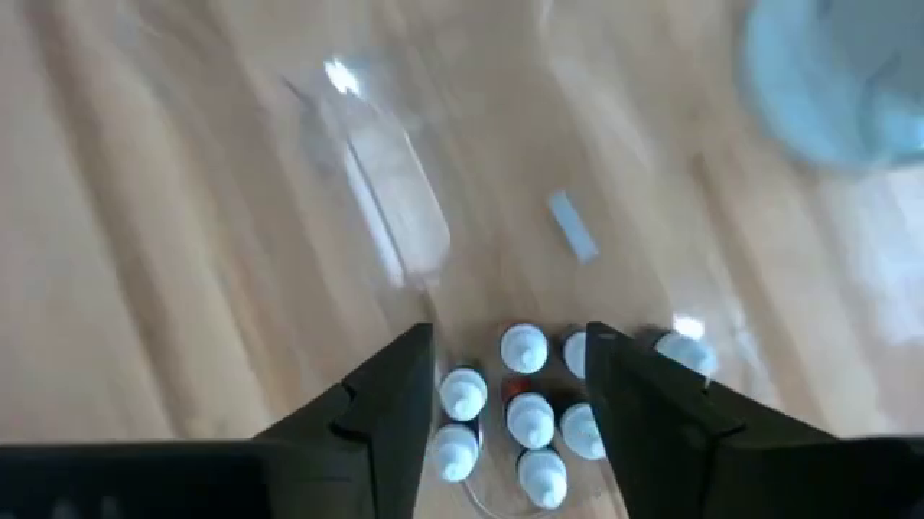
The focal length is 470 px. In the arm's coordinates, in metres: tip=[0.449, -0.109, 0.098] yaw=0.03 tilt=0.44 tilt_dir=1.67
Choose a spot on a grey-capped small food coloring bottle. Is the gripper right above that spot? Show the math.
Grey-capped small food coloring bottle: pixel (540, 466)
Going straight down, the gripper lands at: (502, 319)
Error right in the image ≈ 0.014 m
Error up in the image ≈ -0.055 m
Image right, in the arm's axes = (cos(yaw), sin(yaw)) = (cos(0.03), sin(0.03)) = (1.000, 0.030)
Image up, in the arm's axes = (-sin(yaw), cos(yaw)) = (-0.030, 1.000)
Move = error right × image right + error up × image up = 0.014 × (1.000, 0.030) + (-0.055) × (-0.030, 1.000) = (0.016, -0.055) m
Goal = tip + move = (0.449, -0.109) + (0.016, -0.055) = (0.465, -0.164) m
Distance to move = √(0.016² + (-0.055)²) = 0.057 m
Lined up (within 0.02 m)? 0.057 ≥ 0.02, so no
